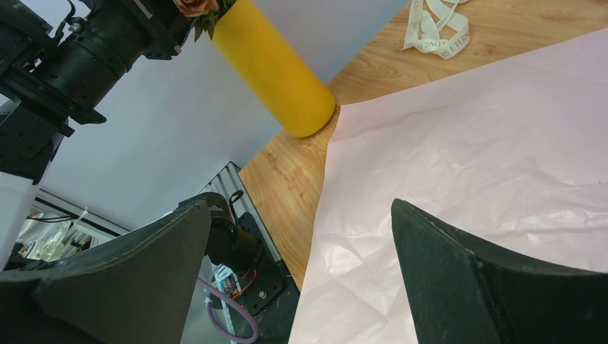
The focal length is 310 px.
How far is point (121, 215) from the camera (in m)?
0.72
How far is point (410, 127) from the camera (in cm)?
47.5
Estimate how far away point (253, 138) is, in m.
0.77
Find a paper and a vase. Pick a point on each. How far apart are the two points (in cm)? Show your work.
Paper: at (480, 145), depth ≈ 39.2 cm
Vase: at (284, 82), depth ≈ 54.6 cm
Difference in the image plane ≈ 28.7 cm
Depth difference = 54.6 - 39.2 = 15.4 cm
Total distance = √(difference in the image plane² + depth difference²) = √(28.7² + 15.4²) = 32.6 cm
